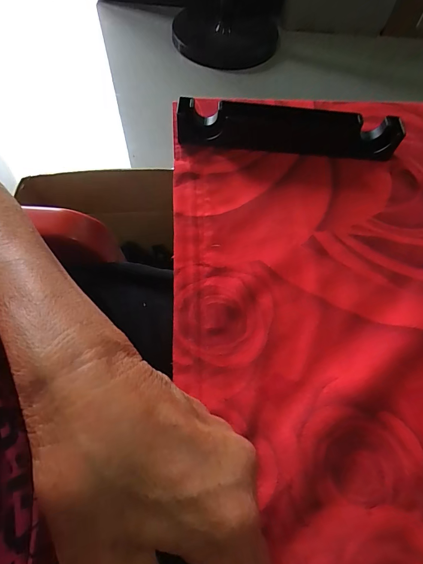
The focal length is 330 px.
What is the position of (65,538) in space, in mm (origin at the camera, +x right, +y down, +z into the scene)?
(-47, 82, 105)

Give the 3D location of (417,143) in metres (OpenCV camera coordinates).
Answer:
(0.206, -0.138, 0.327)

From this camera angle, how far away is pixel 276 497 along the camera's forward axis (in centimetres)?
17.9

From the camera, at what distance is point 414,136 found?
1.085 ft

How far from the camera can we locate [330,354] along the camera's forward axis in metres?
0.22

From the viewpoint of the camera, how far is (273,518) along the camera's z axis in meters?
0.17

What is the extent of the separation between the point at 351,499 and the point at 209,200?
8.83 inches

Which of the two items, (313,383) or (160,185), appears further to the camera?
(160,185)

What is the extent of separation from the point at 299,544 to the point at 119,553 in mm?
113

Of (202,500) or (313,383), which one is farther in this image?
(313,383)

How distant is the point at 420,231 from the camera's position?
0.28 m

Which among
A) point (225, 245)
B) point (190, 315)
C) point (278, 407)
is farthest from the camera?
point (225, 245)

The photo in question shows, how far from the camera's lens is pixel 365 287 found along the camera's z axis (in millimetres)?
248

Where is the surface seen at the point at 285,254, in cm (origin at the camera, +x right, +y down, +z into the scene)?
(5.8, -2.2, 25.6)

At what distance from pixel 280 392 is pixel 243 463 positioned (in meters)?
0.08

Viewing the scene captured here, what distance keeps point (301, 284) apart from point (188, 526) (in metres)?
0.17

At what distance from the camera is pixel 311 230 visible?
26.9 cm

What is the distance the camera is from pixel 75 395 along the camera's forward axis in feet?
0.38

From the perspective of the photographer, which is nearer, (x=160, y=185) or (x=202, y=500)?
(x=202, y=500)

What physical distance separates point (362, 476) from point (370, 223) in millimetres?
191

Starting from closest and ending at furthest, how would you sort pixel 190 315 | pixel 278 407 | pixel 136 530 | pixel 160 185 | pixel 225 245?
pixel 136 530
pixel 278 407
pixel 190 315
pixel 225 245
pixel 160 185

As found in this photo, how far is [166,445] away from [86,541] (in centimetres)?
3.6

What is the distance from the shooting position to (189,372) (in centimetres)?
20.7
